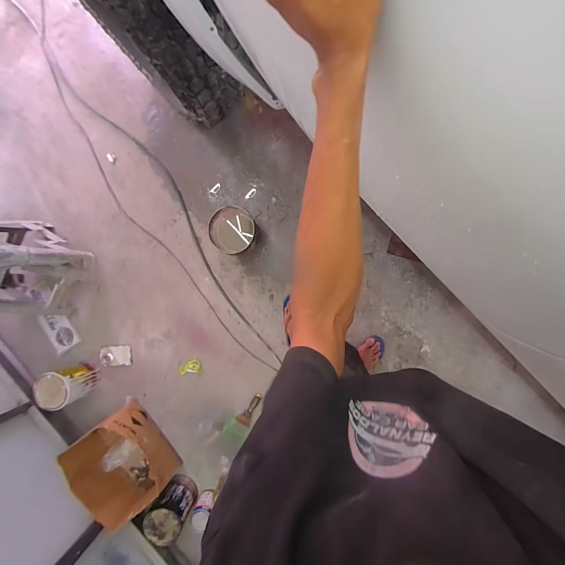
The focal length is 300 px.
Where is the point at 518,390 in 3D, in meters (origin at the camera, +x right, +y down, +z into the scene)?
(1.073, 0.489, 1.365)

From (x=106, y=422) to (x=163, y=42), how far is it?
147.9 centimetres

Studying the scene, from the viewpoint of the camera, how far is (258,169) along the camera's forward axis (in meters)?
1.481

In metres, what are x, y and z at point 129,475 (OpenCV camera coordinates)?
(-0.787, 0.994, 1.548)

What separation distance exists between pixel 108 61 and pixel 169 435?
1900 millimetres

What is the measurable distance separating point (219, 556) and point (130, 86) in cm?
191.9

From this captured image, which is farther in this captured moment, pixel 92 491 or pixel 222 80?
pixel 92 491

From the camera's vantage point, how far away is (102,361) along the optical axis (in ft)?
5.186

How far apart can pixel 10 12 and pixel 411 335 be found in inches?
107.30

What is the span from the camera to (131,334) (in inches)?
60.94

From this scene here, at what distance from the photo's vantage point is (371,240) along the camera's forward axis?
1406 millimetres

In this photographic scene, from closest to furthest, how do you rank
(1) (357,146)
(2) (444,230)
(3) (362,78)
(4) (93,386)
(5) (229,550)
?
(5) (229,550), (3) (362,78), (1) (357,146), (2) (444,230), (4) (93,386)

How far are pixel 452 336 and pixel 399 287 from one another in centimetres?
33.5

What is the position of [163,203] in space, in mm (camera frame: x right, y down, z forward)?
(-613, -407, 1546)

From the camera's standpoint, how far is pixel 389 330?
1.421 metres

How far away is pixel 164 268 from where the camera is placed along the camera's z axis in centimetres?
155.7

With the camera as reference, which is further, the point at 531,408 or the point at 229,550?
the point at 531,408

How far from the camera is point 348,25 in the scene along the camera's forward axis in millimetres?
234

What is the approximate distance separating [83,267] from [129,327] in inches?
14.69

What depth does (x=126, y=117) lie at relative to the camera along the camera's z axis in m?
1.540

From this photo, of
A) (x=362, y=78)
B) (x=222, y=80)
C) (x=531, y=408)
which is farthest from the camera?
(x=531, y=408)

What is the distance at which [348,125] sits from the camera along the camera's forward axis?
28.2 centimetres

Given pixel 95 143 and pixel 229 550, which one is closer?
pixel 229 550
